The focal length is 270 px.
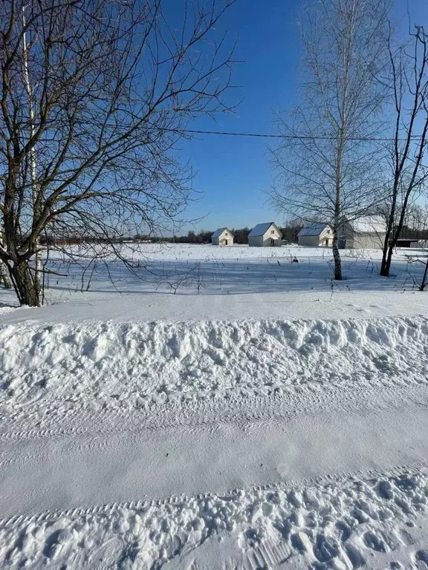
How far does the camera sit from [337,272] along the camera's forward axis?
12227 mm

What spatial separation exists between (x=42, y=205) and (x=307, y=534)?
6.21 meters

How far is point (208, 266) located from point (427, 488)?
16.4m

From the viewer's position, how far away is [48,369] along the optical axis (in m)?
3.41

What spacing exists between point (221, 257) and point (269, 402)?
2211cm

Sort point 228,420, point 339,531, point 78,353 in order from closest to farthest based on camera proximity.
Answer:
point 339,531
point 228,420
point 78,353

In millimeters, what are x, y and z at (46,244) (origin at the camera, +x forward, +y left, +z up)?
(5688, 3518, 850)

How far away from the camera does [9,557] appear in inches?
61.5

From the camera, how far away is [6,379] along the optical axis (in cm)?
328

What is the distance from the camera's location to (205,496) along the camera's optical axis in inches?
75.9

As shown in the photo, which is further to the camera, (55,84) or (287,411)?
(55,84)

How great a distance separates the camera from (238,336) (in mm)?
3986

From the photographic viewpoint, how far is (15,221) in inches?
216

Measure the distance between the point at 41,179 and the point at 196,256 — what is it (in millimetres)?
21791

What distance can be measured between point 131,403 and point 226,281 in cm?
907

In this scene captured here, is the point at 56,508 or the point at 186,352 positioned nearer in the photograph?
the point at 56,508

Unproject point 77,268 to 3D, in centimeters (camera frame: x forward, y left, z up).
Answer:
(1522, 766, 94)

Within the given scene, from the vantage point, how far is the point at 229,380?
11.0ft

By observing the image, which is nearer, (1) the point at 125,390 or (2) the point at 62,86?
(1) the point at 125,390

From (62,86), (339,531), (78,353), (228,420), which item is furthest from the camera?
(62,86)

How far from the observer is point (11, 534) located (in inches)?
66.6

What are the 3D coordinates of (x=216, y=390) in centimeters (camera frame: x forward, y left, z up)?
(316, -3, -123)

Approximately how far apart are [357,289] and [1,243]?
9.54 meters
